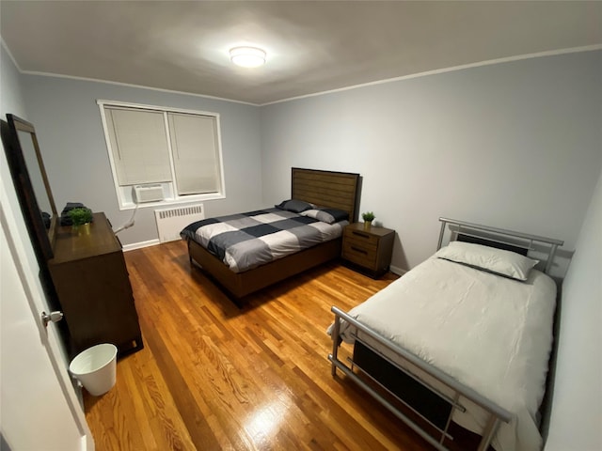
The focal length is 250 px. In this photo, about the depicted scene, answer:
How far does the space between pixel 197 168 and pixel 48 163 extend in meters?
1.80

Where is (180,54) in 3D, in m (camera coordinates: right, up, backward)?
(-1.07, 1.51, -2.18)

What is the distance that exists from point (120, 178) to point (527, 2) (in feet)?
14.5

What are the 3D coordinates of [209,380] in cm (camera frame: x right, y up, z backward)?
(-66, -111, -177)

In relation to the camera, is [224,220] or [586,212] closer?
[586,212]

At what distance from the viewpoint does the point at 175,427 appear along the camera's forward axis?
1.47m

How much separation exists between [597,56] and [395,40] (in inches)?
57.4

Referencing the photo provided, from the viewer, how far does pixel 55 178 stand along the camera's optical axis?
3.08 meters

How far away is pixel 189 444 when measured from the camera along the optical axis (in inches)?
54.4

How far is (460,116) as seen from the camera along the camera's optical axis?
2471 mm

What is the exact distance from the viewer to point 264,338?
2152mm

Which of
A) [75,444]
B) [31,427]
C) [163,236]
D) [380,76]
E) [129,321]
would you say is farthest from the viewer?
[163,236]

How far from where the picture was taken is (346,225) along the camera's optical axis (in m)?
3.47

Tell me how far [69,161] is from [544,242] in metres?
5.27

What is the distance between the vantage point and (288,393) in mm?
1679

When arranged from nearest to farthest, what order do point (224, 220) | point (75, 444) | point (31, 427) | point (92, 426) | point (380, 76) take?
point (31, 427), point (75, 444), point (92, 426), point (380, 76), point (224, 220)

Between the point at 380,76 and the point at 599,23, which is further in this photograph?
the point at 380,76

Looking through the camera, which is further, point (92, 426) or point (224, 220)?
point (224, 220)

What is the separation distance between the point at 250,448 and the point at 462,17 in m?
2.80

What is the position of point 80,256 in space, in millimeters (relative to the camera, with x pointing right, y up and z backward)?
(-1475, -204, -1651)

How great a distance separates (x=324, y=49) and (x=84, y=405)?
3054 millimetres

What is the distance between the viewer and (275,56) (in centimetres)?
220

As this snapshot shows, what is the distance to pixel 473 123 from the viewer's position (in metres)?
2.40
